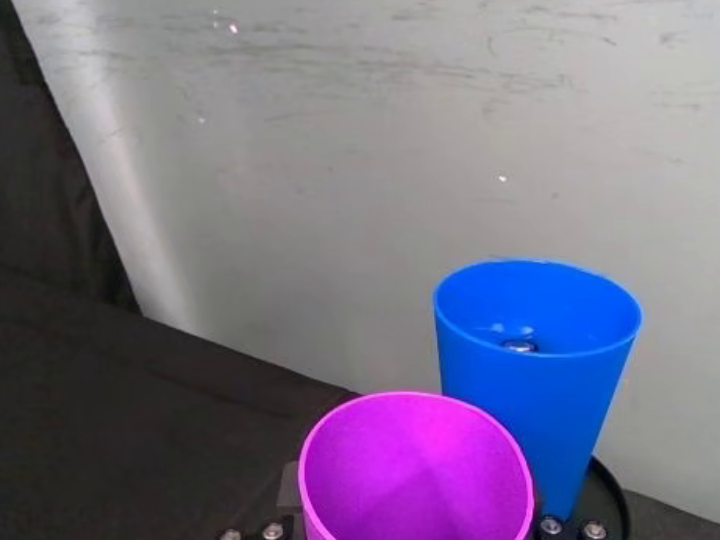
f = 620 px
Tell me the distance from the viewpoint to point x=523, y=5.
0.525 m.
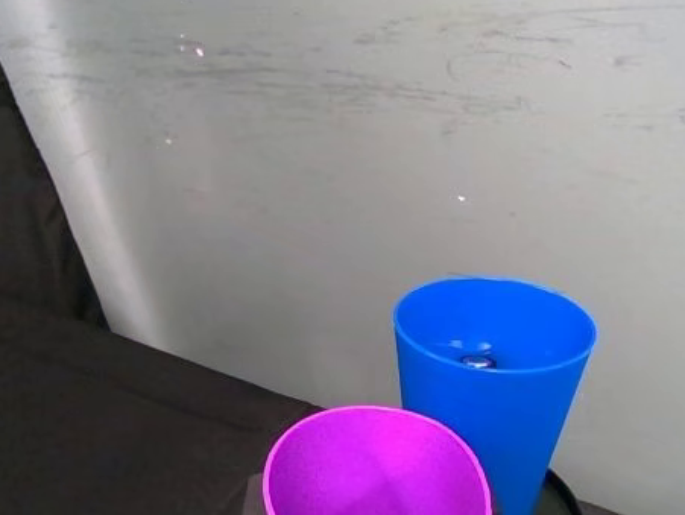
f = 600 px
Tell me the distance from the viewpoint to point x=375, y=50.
0.597 m.
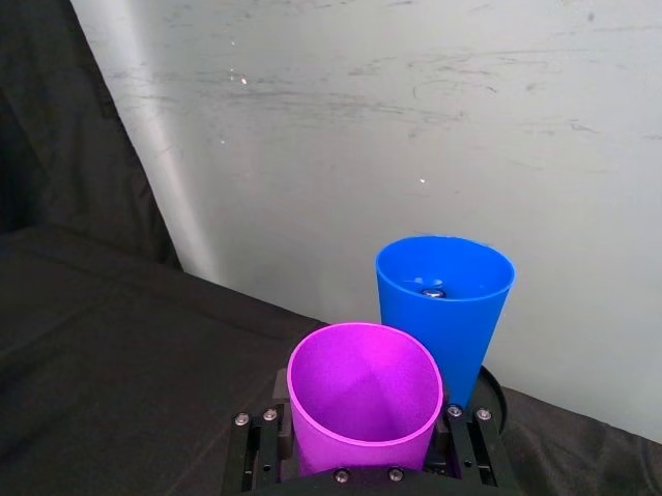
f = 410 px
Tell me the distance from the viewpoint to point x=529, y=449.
0.288 m.
